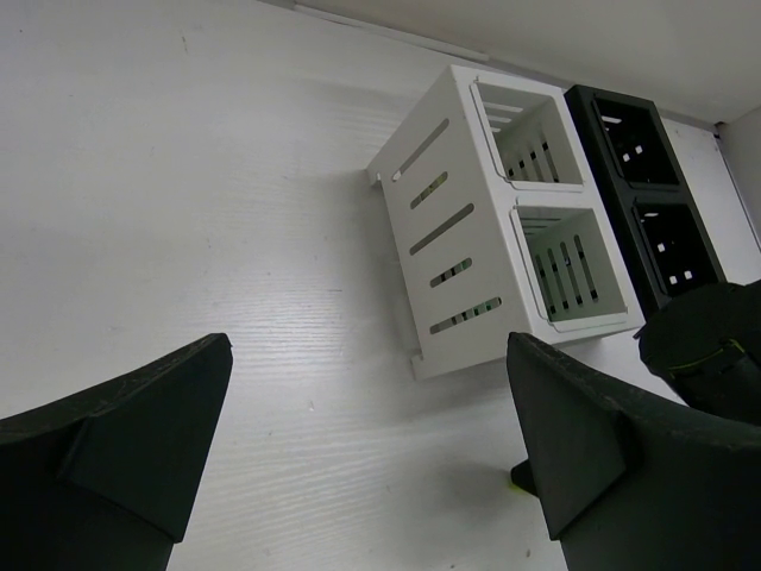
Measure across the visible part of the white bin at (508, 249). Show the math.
Physical size ~ 14.9 cm
Edges: (394, 232), (593, 185)
Size in pixels = sqrt((593 - 394)**2 + (232 - 185)**2) = 204 px
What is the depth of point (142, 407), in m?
0.098
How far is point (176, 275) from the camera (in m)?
0.307
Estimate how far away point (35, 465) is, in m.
0.069
